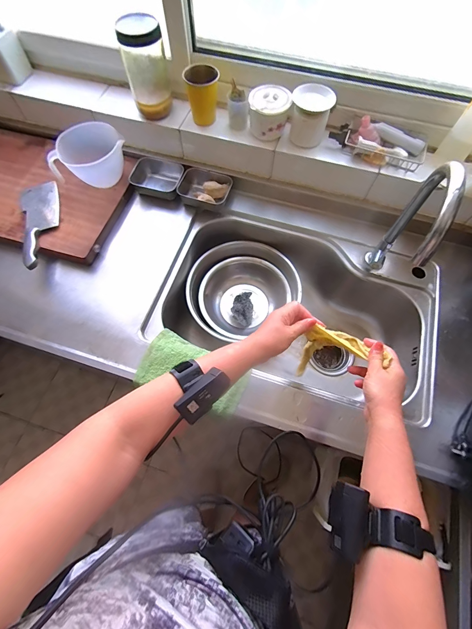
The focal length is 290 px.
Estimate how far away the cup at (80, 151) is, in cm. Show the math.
Endpoints: (46, 158), (123, 158)
Physical size ≈ 19.9 cm
Size in the image = 123 − 46 = 77 px
Distance = focal length × physical size / size in the image = 290 × 19.9 / 77 = 74.9 cm
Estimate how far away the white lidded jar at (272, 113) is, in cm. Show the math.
Endpoints: (269, 84), (269, 141)
Physical size ≈ 13.6 cm
Size in the image = 141 − 84 = 57 px
Distance = focal length × physical size / size in the image = 290 × 13.6 / 57 = 69.2 cm
